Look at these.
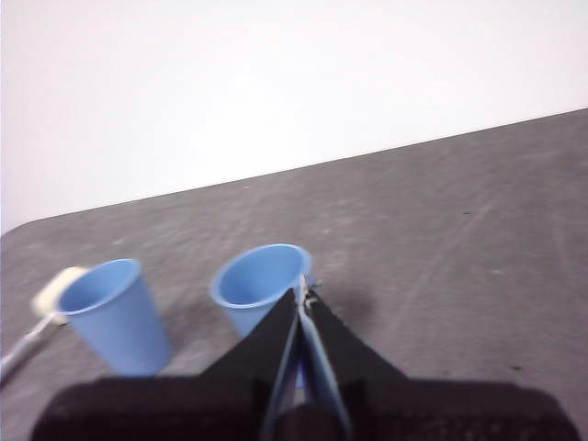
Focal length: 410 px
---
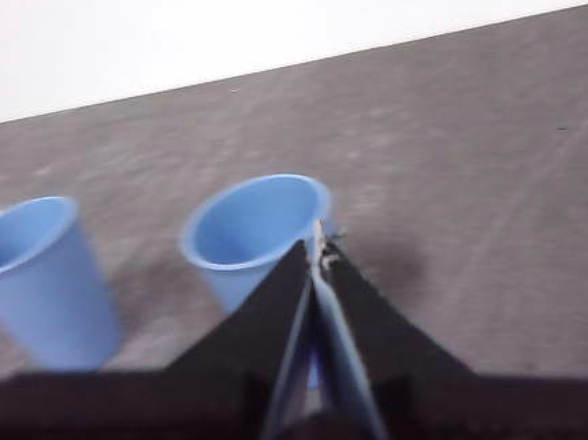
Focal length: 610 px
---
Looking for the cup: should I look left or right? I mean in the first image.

left

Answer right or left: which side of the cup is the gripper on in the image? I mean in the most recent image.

right

